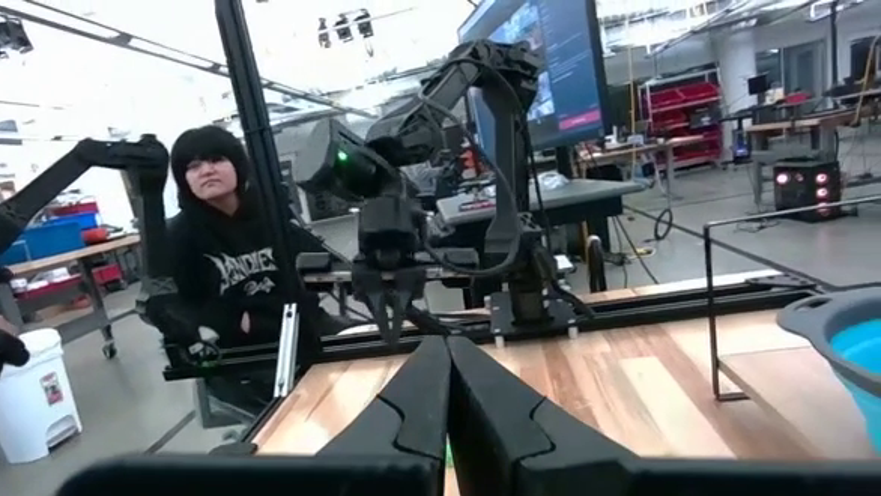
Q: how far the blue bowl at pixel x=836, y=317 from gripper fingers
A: 38 centimeters
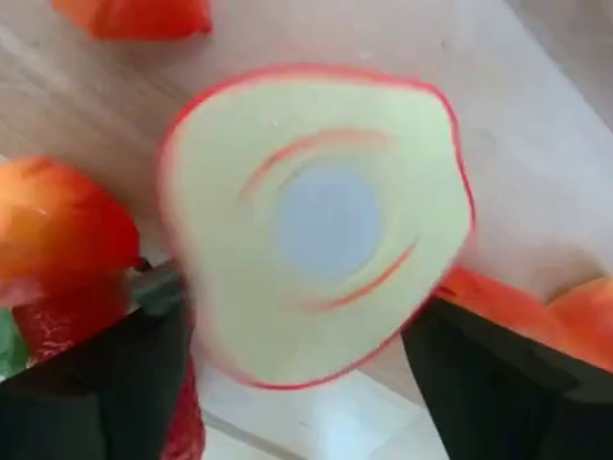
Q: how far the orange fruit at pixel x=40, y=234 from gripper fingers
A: 6 centimeters
